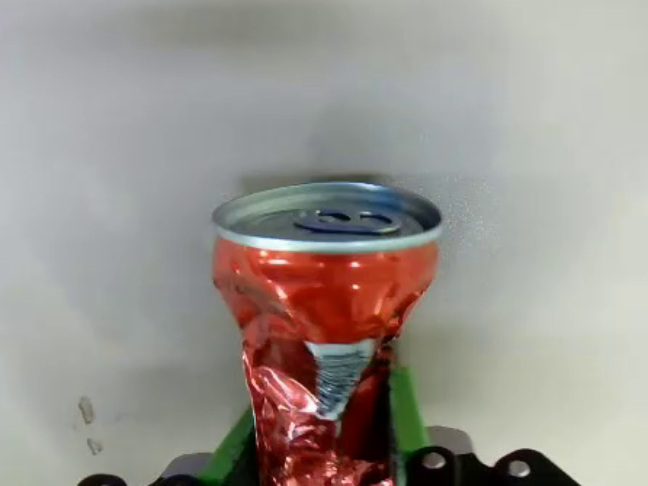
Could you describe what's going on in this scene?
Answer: A dented red can with a silver top sits between the green fingers of a gripper. Behind it is a plain, pale surface with soft shadows and a couple of small marks at the lower left. Dark parts with round metal fasteners show along the bottom edge.
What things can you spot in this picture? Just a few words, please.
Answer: Crushed red can, green gripper fingers, pale surface
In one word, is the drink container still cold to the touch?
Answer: Unknown
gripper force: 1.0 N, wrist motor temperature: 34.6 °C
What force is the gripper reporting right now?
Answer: The gripper is reporting a force of 1.0 N.
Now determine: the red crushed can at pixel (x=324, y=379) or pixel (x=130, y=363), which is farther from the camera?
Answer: pixel (x=130, y=363)
